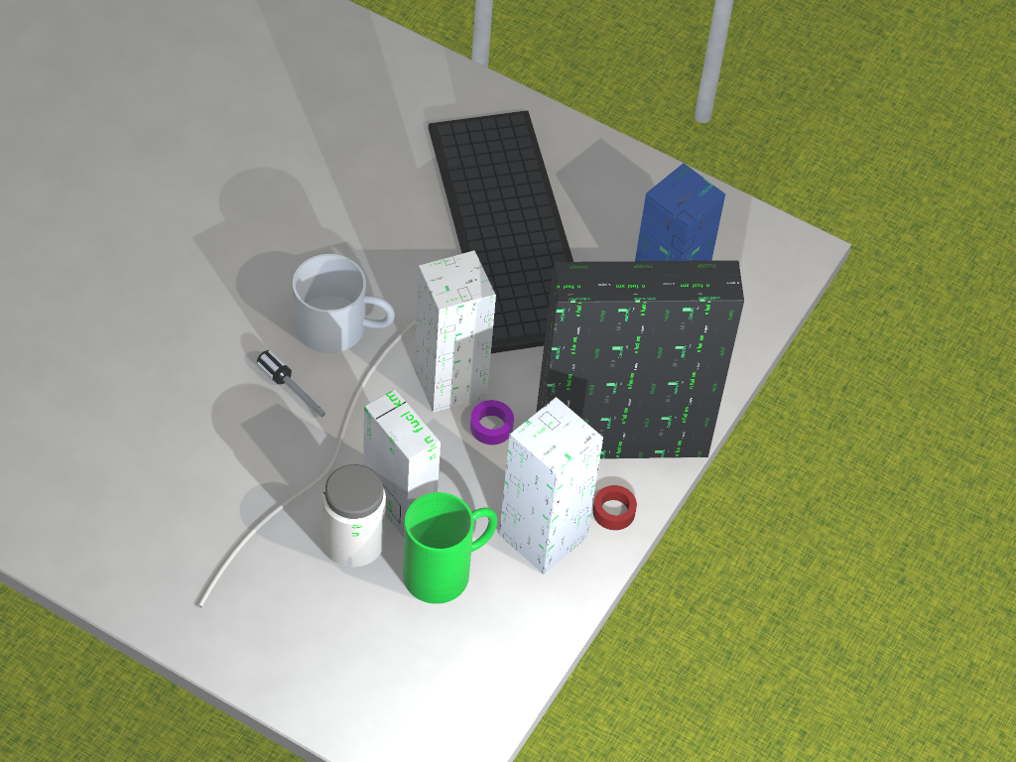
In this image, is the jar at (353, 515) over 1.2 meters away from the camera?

yes

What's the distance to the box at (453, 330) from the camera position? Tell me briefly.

In this image, the depth of the box at (453, 330) is roughly 2.67 meters.

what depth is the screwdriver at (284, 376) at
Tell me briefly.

The screwdriver at (284, 376) appears at a camera distance of 2.78 meters.

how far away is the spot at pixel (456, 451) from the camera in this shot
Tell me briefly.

The range from the camera to the spot at pixel (456, 451) is 2.76 meters.

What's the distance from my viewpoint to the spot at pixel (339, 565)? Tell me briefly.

From the lens, the spot at pixel (339, 565) is about 2.66 meters away.

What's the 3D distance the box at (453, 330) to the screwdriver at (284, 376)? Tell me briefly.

Straight-line distance, the box at (453, 330) to the screwdriver at (284, 376): 0.24 meters.

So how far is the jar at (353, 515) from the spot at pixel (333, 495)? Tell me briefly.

The distance of the jar at (353, 515) from the spot at pixel (333, 495) is about 0.03 meters.

